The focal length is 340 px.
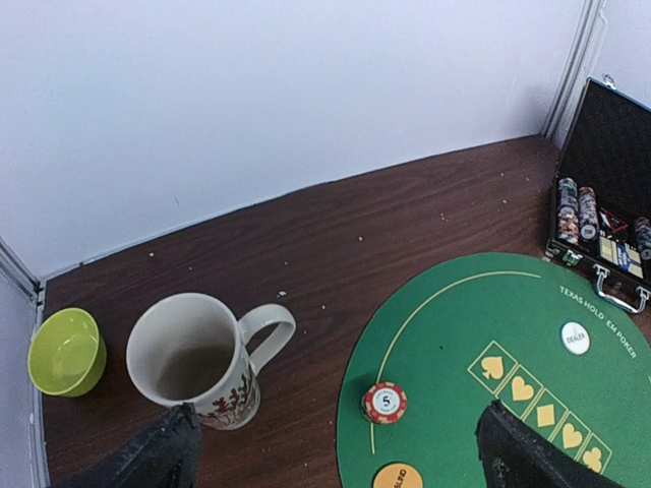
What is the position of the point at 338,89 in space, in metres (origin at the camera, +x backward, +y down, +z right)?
(-0.458, -0.238, 0.004)

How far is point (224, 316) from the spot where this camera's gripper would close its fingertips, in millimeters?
187

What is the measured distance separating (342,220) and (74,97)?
15.99 inches

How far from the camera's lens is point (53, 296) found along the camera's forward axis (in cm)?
40.5

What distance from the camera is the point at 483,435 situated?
8.8 centimetres

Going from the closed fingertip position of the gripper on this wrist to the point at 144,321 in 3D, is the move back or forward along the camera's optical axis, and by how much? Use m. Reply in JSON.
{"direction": "forward", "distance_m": 0.148}

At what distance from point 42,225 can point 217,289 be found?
29.8 cm

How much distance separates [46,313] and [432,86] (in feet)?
2.374

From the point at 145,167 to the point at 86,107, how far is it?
0.121m

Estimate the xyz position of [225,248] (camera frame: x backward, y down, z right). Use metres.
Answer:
(-0.470, -0.008, -0.156)

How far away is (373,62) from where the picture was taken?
447mm

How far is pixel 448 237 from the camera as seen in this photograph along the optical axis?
49.0 cm

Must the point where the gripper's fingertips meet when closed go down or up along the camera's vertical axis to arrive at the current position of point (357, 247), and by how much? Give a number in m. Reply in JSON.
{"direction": "up", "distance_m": 0.062}

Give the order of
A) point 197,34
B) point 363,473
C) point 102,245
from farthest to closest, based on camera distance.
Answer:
point 102,245 > point 197,34 > point 363,473

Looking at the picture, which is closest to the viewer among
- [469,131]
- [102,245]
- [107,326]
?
[107,326]

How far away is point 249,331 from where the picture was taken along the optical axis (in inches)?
10.14

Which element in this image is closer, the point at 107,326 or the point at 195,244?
the point at 107,326

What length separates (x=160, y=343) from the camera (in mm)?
264

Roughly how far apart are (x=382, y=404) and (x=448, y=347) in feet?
0.384

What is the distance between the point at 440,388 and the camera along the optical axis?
34.3 cm

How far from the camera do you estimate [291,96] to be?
0.436 m

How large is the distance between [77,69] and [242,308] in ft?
1.167

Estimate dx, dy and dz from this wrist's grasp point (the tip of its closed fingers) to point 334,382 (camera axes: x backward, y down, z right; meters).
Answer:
(-0.257, 0.086, -0.002)

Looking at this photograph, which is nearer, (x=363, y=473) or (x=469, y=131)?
(x=363, y=473)

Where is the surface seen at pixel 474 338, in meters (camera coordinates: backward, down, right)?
(-0.382, 0.101, 0.168)

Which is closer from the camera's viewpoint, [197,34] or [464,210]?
[197,34]

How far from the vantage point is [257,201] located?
533mm
